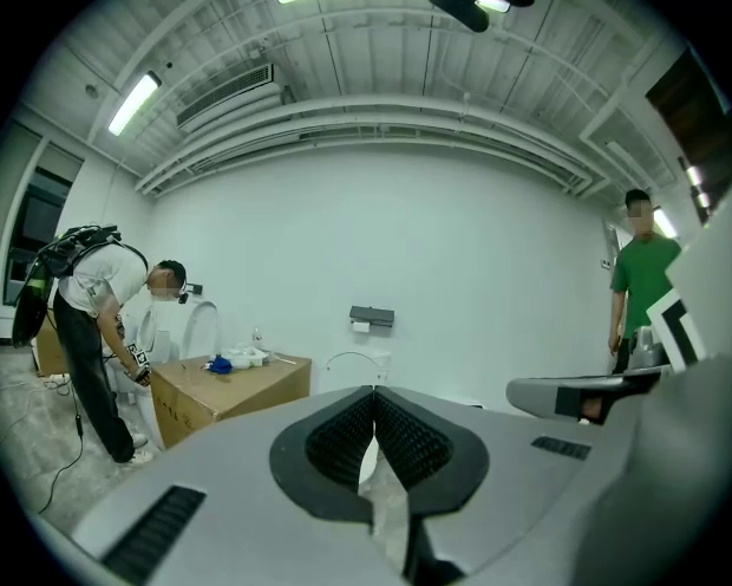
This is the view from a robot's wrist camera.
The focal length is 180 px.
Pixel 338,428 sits 7.1 cm from the camera.
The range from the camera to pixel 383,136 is 126.8 cm.
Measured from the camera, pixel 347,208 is 131.0 cm away.
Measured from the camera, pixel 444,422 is 6.2 cm away.
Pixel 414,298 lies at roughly 118.6 cm from the camera.
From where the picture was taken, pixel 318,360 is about 122.3 cm away.
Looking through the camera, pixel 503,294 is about 111.2 cm away.
